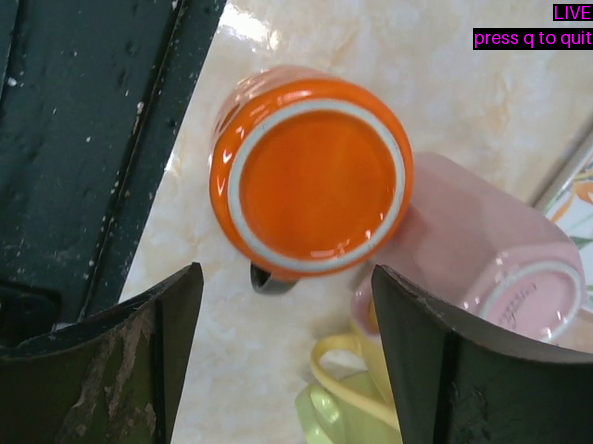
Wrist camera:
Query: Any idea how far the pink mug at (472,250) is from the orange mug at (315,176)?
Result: 0.071 m
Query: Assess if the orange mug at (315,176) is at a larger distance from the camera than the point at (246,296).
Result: No
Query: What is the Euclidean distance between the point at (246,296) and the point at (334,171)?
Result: 0.142 m
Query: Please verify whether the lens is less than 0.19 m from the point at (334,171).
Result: Yes
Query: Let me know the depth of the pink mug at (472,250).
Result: 0.146 m
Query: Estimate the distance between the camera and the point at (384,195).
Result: 0.145 m
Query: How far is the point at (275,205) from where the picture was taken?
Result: 0.141 m
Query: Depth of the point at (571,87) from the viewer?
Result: 0.231 m
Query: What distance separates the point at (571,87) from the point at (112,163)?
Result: 0.286 m
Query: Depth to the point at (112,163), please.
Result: 0.201 m
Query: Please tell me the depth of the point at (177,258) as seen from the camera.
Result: 0.233 m
